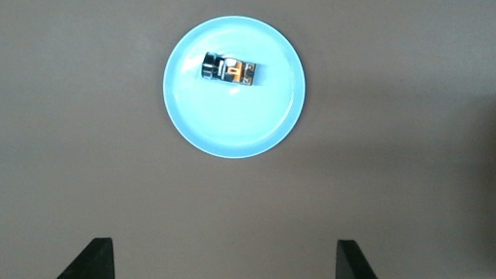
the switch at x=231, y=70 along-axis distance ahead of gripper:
32 centimetres
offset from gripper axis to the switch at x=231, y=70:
left 1 centimetre / up 9 centimetres
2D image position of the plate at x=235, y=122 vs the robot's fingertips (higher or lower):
higher
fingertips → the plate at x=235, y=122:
35 centimetres
